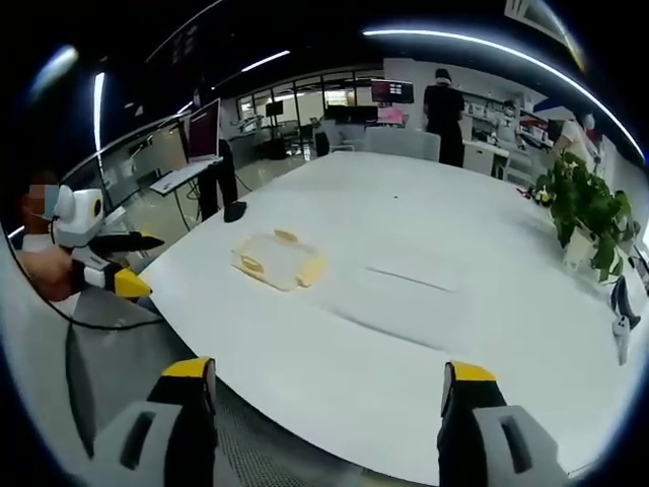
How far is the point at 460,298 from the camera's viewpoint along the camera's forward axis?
0.284m

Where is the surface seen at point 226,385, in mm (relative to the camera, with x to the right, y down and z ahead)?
(-126, 162, 217)

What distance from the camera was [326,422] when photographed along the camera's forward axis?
17.9 cm

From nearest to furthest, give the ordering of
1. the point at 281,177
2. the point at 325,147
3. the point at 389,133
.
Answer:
the point at 281,177 < the point at 389,133 < the point at 325,147

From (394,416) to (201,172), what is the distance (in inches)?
32.96

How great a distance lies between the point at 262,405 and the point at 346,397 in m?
0.098

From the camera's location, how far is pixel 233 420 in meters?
0.193

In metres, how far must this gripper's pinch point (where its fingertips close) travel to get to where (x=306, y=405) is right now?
0.133

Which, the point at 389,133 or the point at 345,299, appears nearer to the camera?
the point at 345,299

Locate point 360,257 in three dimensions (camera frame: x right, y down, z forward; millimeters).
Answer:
(63, -1, 385)

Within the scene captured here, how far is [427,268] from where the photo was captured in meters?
0.345

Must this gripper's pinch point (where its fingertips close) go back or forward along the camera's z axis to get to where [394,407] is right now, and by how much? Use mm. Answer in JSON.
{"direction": "forward", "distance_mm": 56}

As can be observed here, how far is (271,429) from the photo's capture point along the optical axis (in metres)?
0.186

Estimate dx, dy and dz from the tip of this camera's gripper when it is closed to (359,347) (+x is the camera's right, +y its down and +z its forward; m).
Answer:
(0.031, 0.058, 0.123)

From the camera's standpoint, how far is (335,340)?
10.32 inches

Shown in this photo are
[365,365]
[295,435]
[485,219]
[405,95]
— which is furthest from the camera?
[405,95]

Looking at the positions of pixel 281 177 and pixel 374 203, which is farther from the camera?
pixel 281 177

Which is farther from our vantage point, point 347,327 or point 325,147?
point 325,147

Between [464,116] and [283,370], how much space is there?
2.933 metres

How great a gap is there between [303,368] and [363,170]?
2.497ft

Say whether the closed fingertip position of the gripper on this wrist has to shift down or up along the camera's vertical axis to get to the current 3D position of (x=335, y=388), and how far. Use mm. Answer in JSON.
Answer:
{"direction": "down", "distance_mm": 93}

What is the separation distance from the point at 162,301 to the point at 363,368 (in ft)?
1.282

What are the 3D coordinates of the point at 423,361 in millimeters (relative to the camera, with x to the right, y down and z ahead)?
(120, 128, 221)

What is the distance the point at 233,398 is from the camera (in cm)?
21.5

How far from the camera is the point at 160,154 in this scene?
3.521 m

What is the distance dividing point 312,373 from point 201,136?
38.95 inches

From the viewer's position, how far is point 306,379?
0.222 metres
